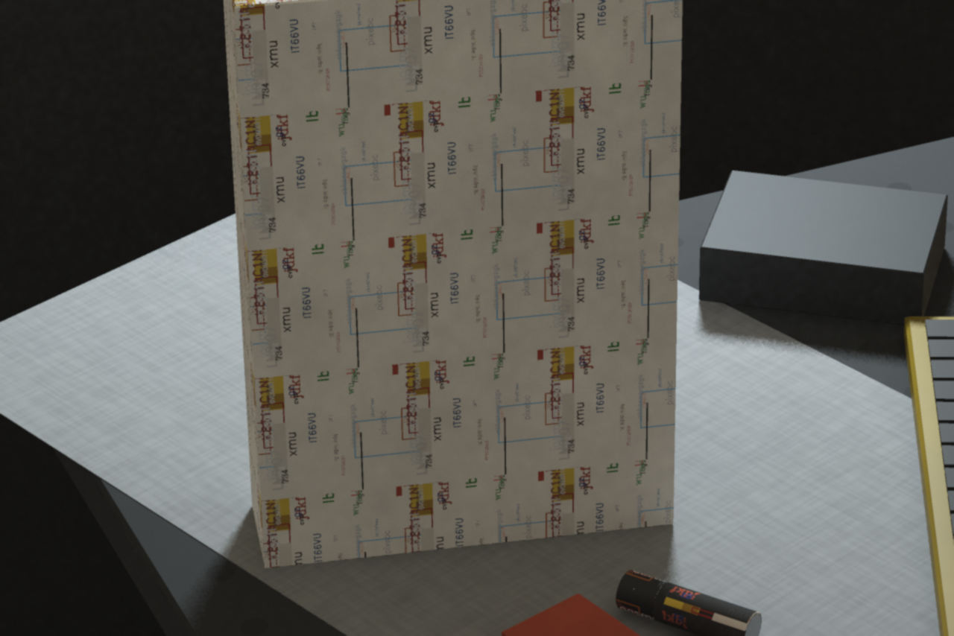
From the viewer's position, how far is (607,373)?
166.9 cm

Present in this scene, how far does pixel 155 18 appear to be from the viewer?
2166mm

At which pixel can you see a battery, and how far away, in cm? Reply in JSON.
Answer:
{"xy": [684, 608], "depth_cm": 163.8}

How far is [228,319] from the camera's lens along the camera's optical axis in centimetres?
188.2

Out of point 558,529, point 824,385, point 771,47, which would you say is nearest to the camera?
point 558,529

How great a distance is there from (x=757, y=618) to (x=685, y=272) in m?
0.32

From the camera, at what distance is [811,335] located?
1861 mm

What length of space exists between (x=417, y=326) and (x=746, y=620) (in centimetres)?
19.6

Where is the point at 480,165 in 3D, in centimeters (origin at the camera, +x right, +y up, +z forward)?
(0.1, 6.7, 160.1)

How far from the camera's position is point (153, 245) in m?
2.24

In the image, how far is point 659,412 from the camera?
5.527ft

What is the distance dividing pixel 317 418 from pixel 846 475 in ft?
0.88

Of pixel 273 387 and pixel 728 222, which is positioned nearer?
pixel 273 387

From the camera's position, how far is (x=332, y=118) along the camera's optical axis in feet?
5.17

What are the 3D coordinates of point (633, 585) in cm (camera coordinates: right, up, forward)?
(7.1, -12.1, 165.0)

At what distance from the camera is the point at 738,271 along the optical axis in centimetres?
187.5

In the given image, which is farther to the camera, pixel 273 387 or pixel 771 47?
pixel 771 47

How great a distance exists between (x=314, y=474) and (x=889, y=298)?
0.35 metres
